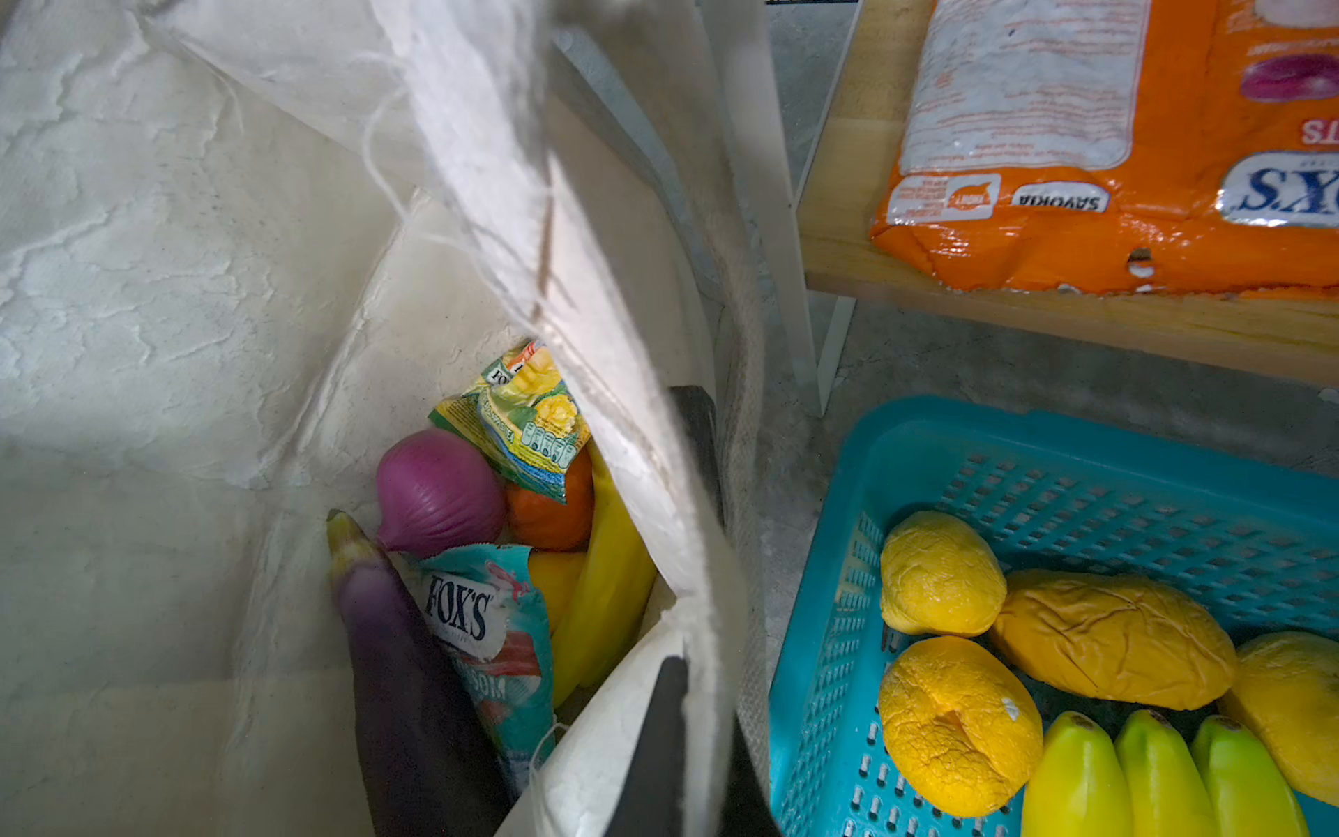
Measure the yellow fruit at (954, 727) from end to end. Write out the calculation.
Real size ≈ 6.1 cm
Endpoints: (906, 778), (1009, 671)
Size in the image = √((1009 − 906)² + (778 − 671)²) = 149 px
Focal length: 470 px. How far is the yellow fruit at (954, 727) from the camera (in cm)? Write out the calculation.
Depth = focal length × real size ÷ size in the image = 470 × 6.1 ÷ 149 = 19.2 cm
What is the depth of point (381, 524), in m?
0.256
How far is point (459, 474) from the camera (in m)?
0.252
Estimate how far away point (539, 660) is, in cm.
20.4
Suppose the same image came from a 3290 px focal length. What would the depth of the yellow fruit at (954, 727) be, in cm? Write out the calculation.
Depth = focal length × real size ÷ size in the image = 3290 × 6.1 ÷ 149 = 134.7 cm
